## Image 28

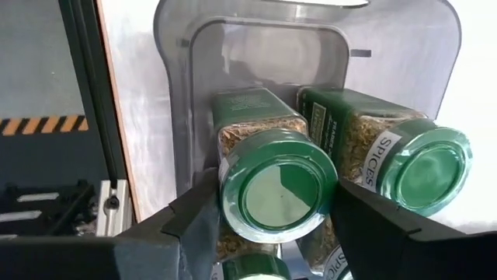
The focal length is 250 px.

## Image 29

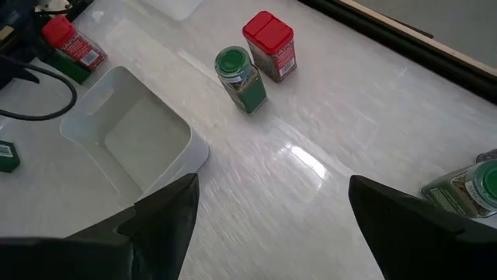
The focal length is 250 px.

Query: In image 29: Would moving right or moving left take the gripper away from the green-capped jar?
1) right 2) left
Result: 1)
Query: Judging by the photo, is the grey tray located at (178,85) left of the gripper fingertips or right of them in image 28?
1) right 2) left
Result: 2)
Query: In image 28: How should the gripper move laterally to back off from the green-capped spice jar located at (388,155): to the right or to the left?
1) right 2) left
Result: 2)
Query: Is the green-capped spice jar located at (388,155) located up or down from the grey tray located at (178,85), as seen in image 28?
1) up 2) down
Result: 2)
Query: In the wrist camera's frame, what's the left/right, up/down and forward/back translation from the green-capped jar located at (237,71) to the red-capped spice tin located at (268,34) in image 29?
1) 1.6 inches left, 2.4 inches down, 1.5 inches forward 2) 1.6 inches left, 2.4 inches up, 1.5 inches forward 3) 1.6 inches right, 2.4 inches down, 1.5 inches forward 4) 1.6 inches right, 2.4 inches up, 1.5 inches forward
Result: 4)
